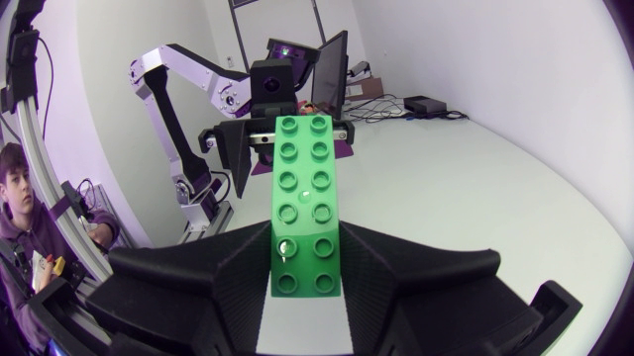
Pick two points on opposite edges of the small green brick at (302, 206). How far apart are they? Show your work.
Actual size ≈ 3.1 cm
Endpoints: (272, 206), (337, 206)
Size in the image = 337 - 272 = 65 px
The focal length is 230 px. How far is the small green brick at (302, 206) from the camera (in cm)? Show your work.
Distance = focal length * actual size / size in the image = 230 * 3.1 / 65 = 11.0 cm
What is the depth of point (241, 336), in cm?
5.6
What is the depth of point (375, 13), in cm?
152.2
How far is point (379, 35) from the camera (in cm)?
163.3
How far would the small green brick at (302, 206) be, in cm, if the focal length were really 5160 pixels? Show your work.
Distance = focal length * actual size / size in the image = 5160 * 3.1 / 65 = 246.1 cm
